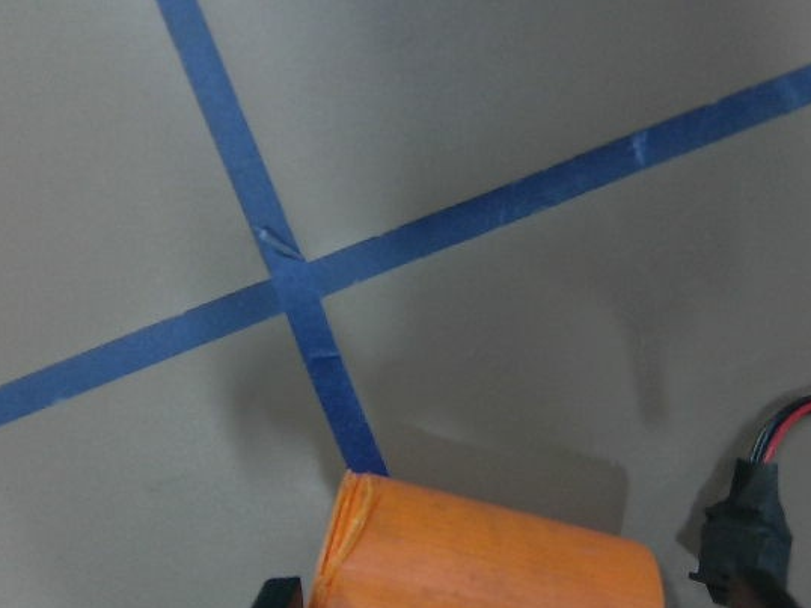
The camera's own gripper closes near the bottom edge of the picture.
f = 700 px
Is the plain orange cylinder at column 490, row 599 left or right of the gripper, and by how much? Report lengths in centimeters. left: 0.4
